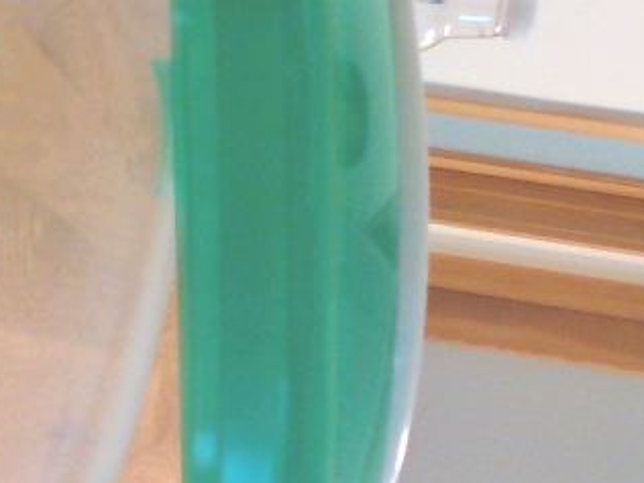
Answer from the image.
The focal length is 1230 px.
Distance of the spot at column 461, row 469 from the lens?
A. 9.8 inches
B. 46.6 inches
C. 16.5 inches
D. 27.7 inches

B.

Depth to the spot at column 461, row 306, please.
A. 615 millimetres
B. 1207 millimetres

B.

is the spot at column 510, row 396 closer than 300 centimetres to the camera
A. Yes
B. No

A.

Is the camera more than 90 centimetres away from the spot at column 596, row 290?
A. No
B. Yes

B.

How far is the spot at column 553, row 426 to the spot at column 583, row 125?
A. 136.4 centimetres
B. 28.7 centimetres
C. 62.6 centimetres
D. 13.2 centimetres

B.

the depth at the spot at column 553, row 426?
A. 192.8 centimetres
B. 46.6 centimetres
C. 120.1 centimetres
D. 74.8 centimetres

C.

